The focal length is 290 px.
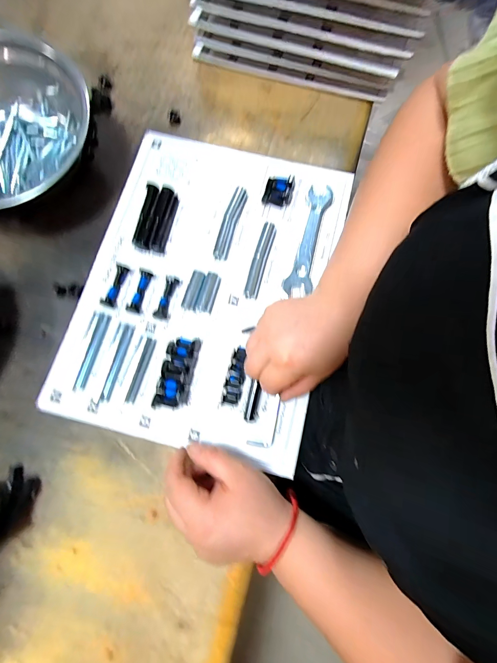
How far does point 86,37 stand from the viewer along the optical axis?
1.477 feet

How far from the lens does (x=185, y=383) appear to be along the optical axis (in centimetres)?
31.3

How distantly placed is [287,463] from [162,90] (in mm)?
523

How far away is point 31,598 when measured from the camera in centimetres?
28.9

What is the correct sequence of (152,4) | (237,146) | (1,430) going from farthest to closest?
(152,4), (237,146), (1,430)

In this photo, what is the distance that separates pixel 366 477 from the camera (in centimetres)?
19.2

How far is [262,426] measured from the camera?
30.8cm

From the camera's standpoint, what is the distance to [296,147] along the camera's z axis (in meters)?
0.40

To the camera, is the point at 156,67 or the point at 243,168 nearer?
the point at 243,168

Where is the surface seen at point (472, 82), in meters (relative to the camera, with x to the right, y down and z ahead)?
(0.153, -0.170, 0.201)

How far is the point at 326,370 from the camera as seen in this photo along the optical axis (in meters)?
0.27

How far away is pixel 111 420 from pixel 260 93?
475mm

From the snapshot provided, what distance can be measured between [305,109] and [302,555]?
525 mm

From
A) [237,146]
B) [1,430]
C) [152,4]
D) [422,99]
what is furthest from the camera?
[152,4]

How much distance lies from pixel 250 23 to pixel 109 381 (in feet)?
1.57

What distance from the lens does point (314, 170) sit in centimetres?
37.8

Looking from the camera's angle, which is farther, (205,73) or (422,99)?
(205,73)

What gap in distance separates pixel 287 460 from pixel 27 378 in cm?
30.2

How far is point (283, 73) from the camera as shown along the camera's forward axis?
0.41 m

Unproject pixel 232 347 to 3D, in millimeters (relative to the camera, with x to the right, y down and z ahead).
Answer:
(-18, 18, 332)

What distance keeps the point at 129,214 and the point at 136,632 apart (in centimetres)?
45.0

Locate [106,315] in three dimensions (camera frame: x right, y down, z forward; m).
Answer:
(-0.166, -0.018, 0.345)

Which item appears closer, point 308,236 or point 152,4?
point 308,236
